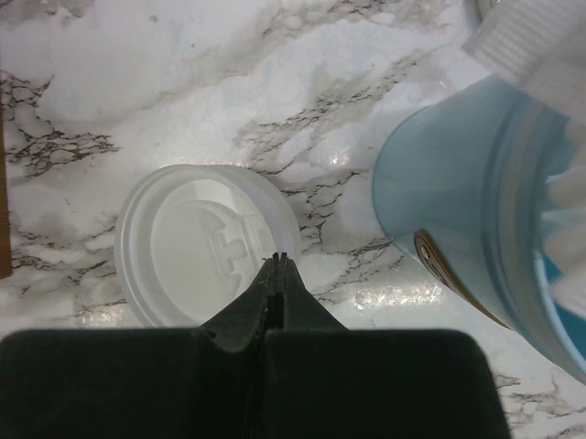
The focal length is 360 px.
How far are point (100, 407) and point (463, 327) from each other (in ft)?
0.829

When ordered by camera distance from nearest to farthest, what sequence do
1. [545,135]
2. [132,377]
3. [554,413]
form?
[132,377], [545,135], [554,413]

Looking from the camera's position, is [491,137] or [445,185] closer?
[491,137]

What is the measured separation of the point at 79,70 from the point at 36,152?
58 millimetres

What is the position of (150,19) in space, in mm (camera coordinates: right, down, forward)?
(-88, -123, 216)

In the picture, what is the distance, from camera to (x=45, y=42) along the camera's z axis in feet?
0.714

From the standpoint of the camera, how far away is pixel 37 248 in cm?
23.3

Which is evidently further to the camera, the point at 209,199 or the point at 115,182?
the point at 115,182

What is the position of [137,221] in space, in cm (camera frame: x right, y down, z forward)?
(-8.9, 0.0, 20.1)

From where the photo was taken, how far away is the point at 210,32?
217mm

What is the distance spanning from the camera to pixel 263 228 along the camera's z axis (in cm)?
19.5

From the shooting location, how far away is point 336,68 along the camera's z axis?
0.220m

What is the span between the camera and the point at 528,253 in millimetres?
77

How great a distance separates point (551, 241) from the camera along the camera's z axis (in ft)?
0.240

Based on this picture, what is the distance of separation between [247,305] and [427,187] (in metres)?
0.086

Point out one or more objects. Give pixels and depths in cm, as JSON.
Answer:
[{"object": "round white plastic lid", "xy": [205, 242], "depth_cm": 20.6}]

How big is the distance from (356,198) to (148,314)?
14.3 centimetres

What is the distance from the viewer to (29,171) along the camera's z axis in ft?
0.744
